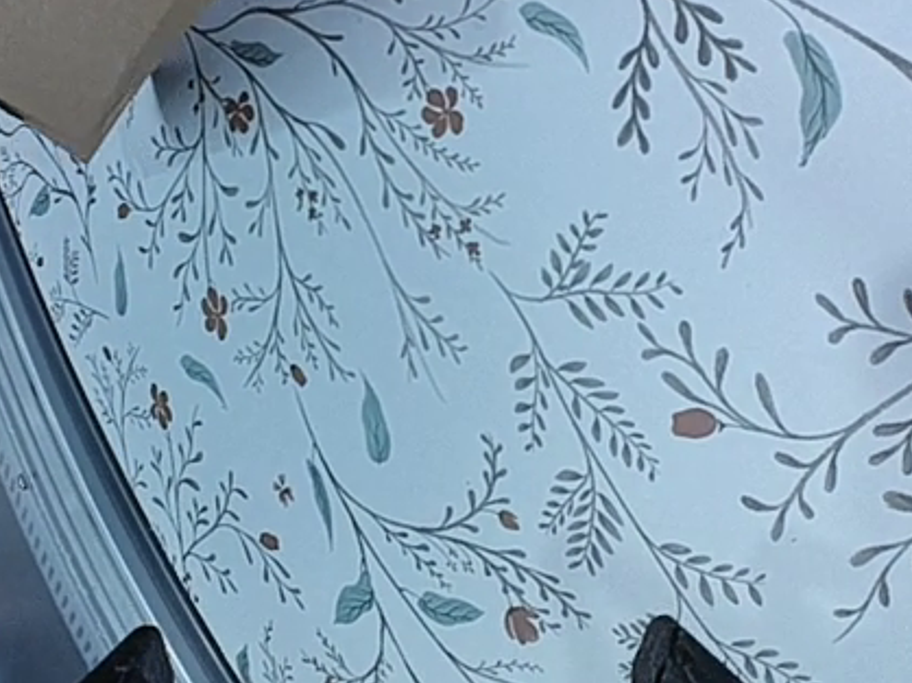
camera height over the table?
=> 6.3 in
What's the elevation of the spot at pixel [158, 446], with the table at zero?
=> 0.0 in
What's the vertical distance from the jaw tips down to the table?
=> 3.7 in
